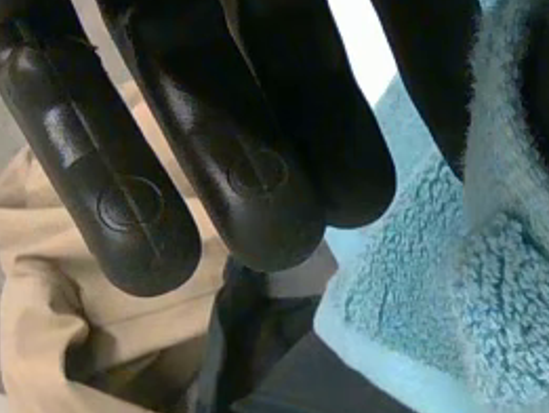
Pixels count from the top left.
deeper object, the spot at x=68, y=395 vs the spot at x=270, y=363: The spot at x=68, y=395.
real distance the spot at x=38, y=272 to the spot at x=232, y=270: 14.5 centimeters.
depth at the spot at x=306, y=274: 40.7 centimeters.
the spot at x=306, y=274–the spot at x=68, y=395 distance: 15.0 centimeters.
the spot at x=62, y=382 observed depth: 45.1 centimeters.
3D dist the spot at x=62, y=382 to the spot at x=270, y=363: 13.6 centimeters.
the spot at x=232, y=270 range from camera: 40.9 centimeters.
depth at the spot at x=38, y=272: 49.6 centimeters.
